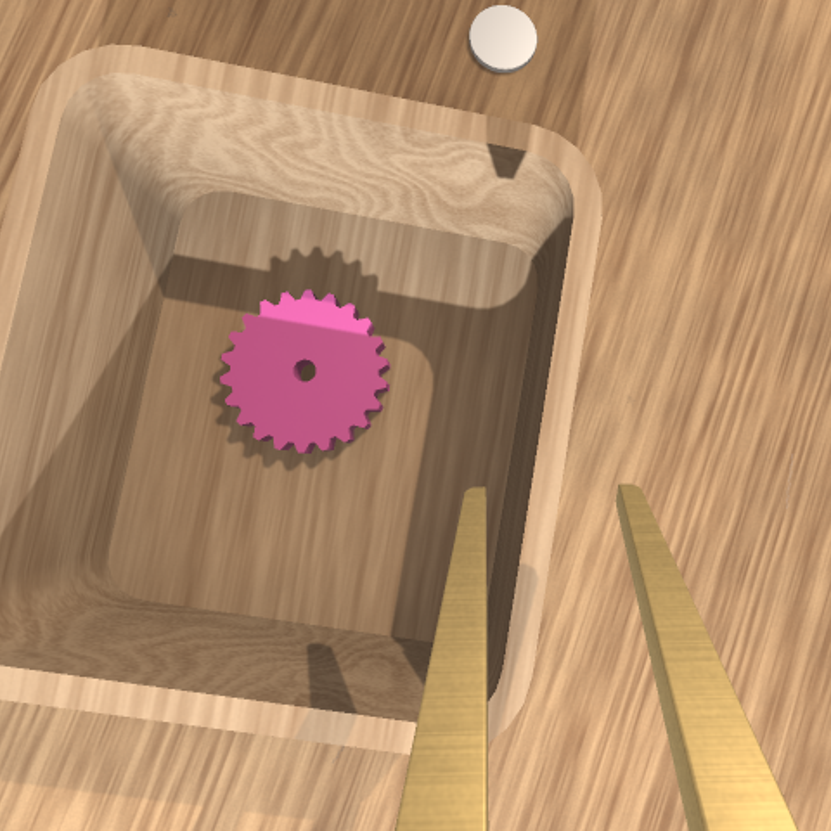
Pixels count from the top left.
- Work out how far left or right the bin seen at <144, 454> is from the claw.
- Left by 11.2 centimetres.
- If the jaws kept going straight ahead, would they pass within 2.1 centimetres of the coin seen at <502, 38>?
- No.
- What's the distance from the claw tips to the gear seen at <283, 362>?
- Roughly 10.3 centimetres.
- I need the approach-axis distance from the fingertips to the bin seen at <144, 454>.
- Roughly 5.9 centimetres.
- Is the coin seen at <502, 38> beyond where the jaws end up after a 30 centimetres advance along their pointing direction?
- No.
